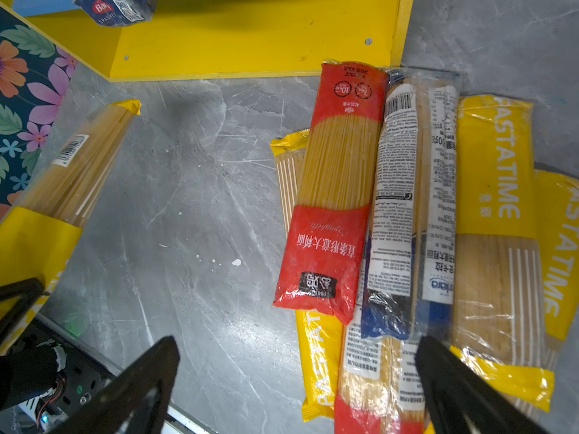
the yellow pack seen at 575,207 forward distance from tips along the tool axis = 13.7 cm.
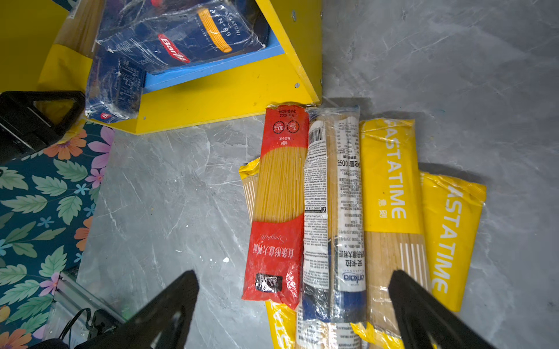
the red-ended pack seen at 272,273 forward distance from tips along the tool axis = 11.4 cm.
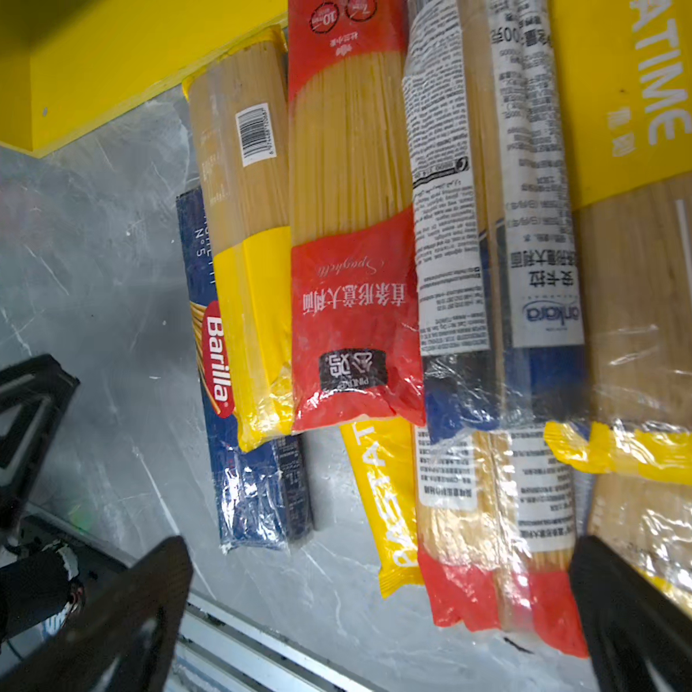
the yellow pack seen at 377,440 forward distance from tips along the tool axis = 13.0 cm.
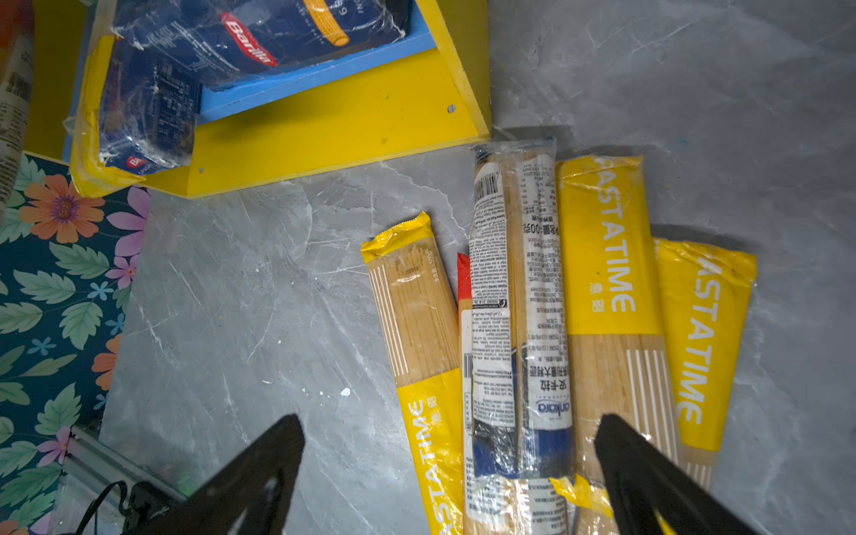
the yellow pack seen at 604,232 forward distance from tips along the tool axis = 16.4 cm.
